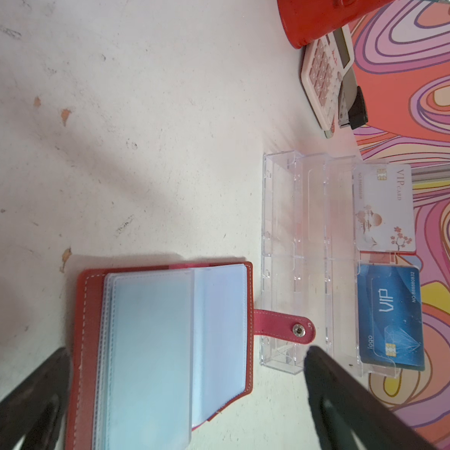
(1) From the camera's view, if the gripper moved a little rightward, would the space between it and the white VIP card at pixel (x=383, y=182) get larger or smaller? Answer in JSON.
Solution: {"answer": "smaller"}
(2) After a quarter turn to the right, which edge would the white VIP card at pixel (x=383, y=182) be closer to, the top or bottom? Answer in JSON.
Solution: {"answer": "bottom"}
(3) Which side should I shove the teal credit card at pixel (x=388, y=285) from, left or right, so it slides out of the frame across the more distant side edge? Answer in JSON.
Solution: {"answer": "right"}
